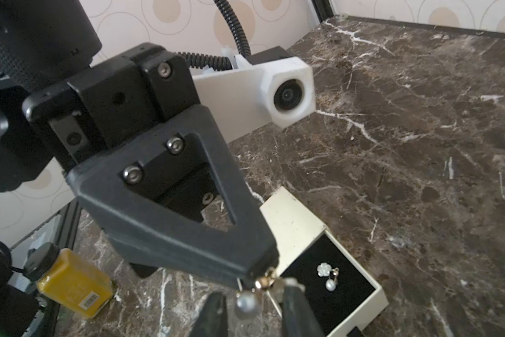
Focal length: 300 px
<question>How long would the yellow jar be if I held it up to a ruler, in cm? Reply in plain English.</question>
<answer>11.1 centimetres, roughly.</answer>
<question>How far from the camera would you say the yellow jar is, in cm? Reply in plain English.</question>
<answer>Maybe 36.8 centimetres.</answer>
